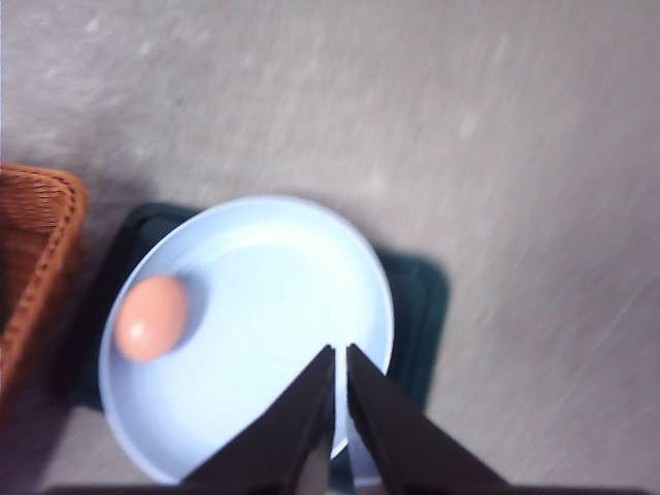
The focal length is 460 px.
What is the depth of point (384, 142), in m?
0.40
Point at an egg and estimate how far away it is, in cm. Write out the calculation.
Location: (152, 317)
Edge pixels: (140, 360), (163, 275)
Size in the image = √((163 - 140)² + (360 - 275)²) = 88 px
Actual size ≈ 5.8 cm
Distance from the camera = focal length × actual size / size in the image = 460 × 5.8 / 88 = 30.3 cm
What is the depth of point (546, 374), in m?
0.31
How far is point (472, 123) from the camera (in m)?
0.39
